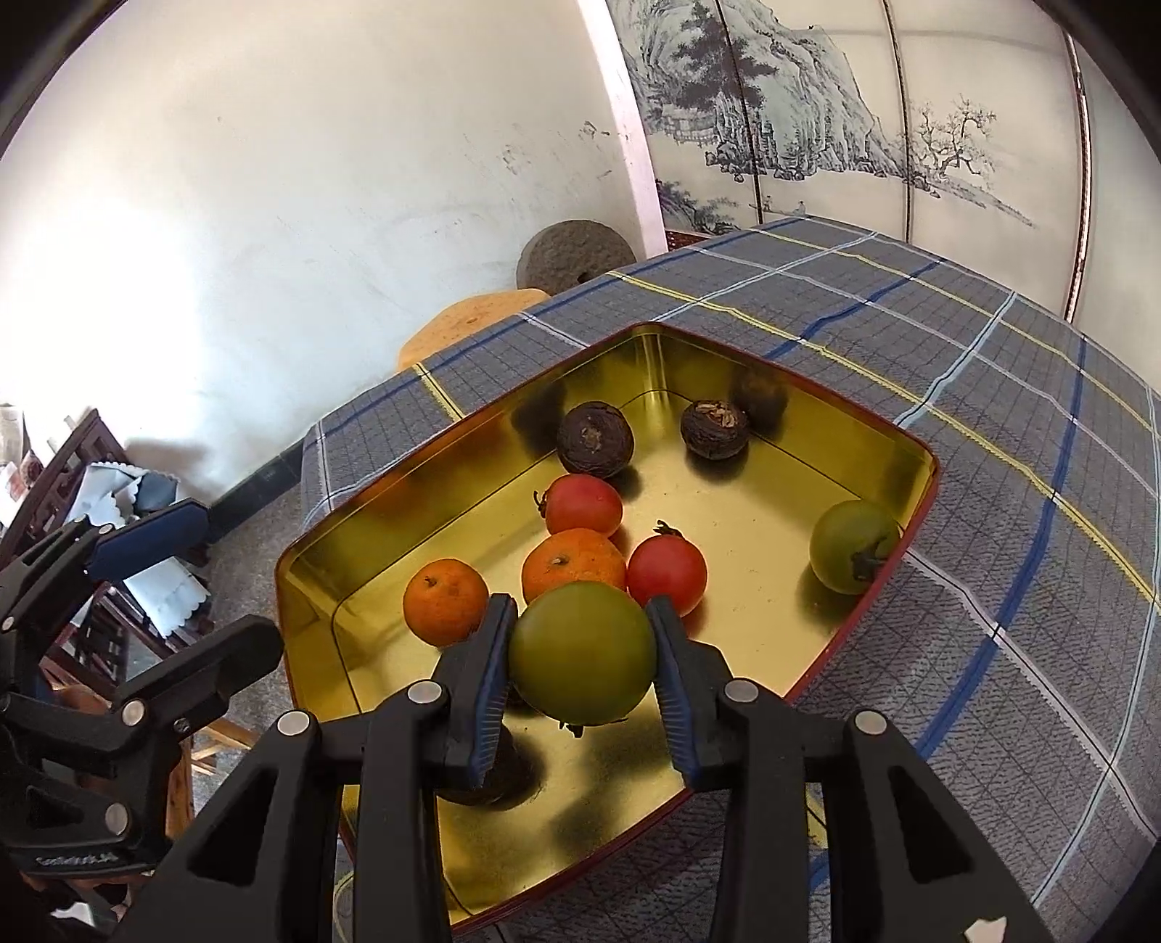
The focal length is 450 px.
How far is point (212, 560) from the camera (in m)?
1.32
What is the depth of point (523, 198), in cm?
129.0
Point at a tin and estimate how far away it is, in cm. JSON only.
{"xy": [726, 363], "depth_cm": 20.4}
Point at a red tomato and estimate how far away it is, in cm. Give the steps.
Pixel: (666, 574)
Edge pixels: (635, 547), (699, 602)
Size in the image = √((699 − 635)² + (602 − 547)²) = 84 px
Real size ≈ 3.1 cm
Depth = focal length × real size / size in the image = 450 × 3.1 / 84 = 16.6 cm
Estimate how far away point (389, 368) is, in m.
1.44
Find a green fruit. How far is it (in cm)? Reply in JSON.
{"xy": [583, 655], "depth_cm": 9.3}
